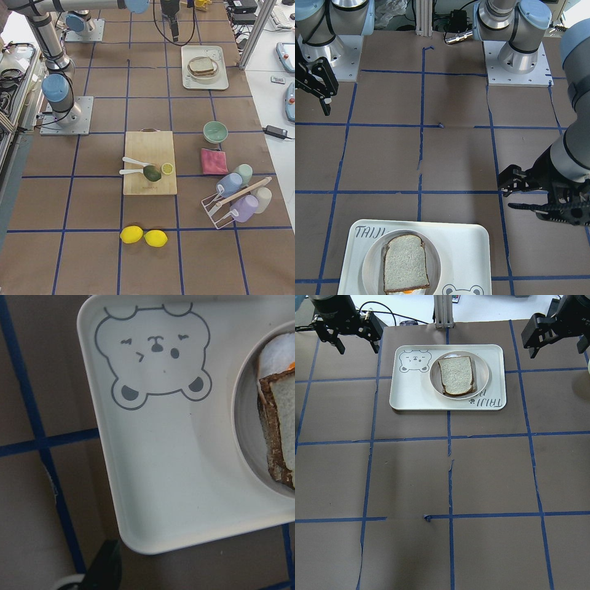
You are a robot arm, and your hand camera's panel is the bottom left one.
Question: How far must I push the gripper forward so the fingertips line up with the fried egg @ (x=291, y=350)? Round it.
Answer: 14 cm

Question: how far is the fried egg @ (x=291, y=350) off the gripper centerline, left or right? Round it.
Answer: 9 cm to the right

